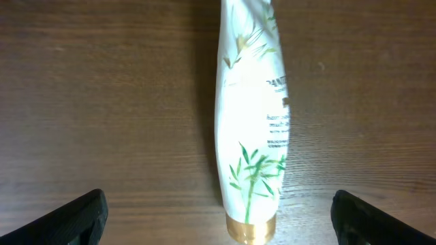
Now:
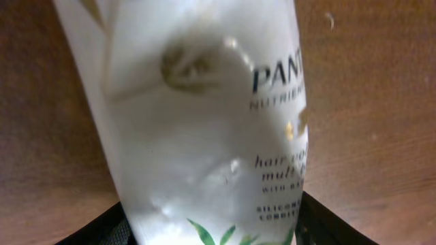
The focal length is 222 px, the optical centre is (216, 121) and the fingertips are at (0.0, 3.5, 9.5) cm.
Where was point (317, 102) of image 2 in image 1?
[316, 107]
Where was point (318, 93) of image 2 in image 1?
[317, 102]
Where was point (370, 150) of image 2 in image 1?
[359, 145]
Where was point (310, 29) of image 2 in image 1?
[310, 69]
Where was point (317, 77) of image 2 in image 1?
[316, 93]
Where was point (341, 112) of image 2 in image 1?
[333, 115]
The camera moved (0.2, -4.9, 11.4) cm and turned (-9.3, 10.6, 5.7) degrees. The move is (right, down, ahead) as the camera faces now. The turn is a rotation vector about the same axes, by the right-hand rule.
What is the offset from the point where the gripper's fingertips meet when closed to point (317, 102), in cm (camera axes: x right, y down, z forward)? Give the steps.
In image 1: (316, 107)
Lens distortion: small
Without the rotation = (316, 107) rotated by (9.3, -10.6, -5.7) degrees = (268, 64)
Parallax in x = 268 - 317 = -49 px
Pixels from centre = 268 - 216 = 52 px
Depth = (focal length × move right - pixels from centre × move ahead) / parallax = (222 × 0.2 - 52 × 11.4) / (-49) = (44.4 - 592.8) / (-49) = -548.4 / (-49) = 11.2 cm
Right of the camera = (x - centre x) × depth / focal length = (317 - 216) × 11.2 / 222 = 5.1 cm
Down from the camera = (y - centre y) × depth / focal length = (102 - 121) × 11.2 / 222 = -1.0 cm
From the fingertips = (right, down, depth) - fingertips = (5.1, -1.0, 11.2) - (0.0, 3.5, 9.5) = (5.1, -4.5, 1.7) cm
Between the fingers? no
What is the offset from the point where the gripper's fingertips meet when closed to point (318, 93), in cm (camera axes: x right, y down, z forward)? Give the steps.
In image 1: (317, 102)
Lens distortion: small
Without the rotation = (317, 102) rotated by (9.3, -10.6, -5.7) degrees = (269, 59)
Parallax in x = 269 - 318 = -49 px
Pixels from centre = 269 - 216 = 53 px
Depth = (focal length × move right - pixels from centre × move ahead) / parallax = (222 × 0.2 - 53 × 11.4) / (-49) = (44.4 - 604.2) / (-49) = -559.8 / (-49) = 11.4 cm
Right of the camera = (x - centre x) × depth / focal length = (318 - 216) × 11.4 / 222 = 5.2 cm
Down from the camera = (y - centre y) × depth / focal length = (93 - 121) × 11.4 / 222 = -1.4 cm
From the fingertips = (right, down, depth) - fingertips = (5.2, -1.4, 11.4) - (0.0, 3.5, 9.5) = (5.2, -4.9, 1.9) cm
Between the fingers? no
